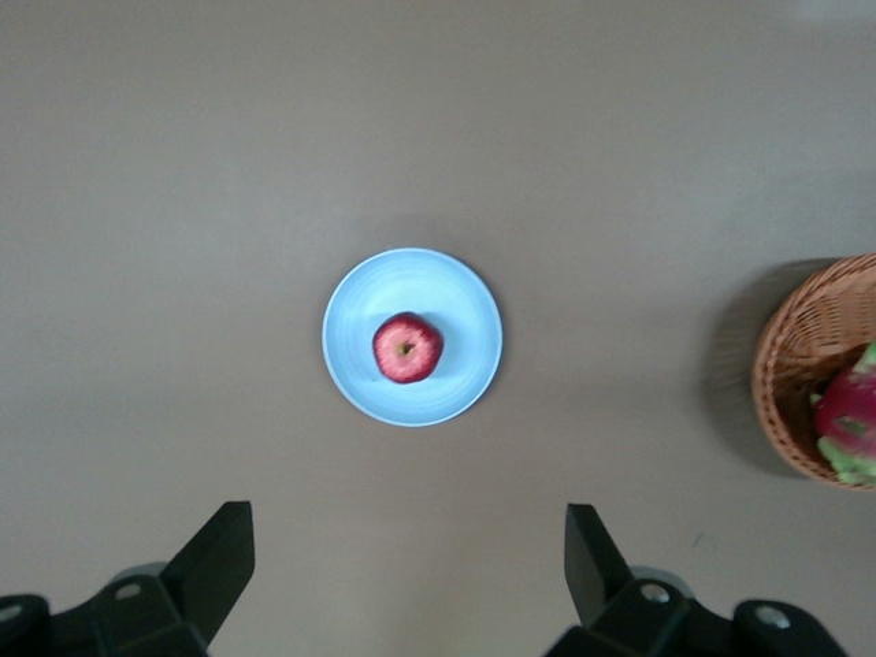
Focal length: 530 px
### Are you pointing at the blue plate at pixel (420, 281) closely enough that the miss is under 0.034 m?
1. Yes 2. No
2. No

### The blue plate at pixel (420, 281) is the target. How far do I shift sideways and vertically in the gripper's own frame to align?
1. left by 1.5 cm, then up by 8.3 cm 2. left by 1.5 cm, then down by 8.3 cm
1. left by 1.5 cm, then up by 8.3 cm

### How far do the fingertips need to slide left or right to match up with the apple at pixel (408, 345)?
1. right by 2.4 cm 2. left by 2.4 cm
2. left by 2.4 cm

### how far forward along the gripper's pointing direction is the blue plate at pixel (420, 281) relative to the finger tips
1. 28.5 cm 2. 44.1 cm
2. 44.1 cm

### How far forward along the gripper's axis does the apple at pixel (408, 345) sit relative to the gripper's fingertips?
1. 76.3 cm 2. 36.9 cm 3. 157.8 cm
2. 36.9 cm

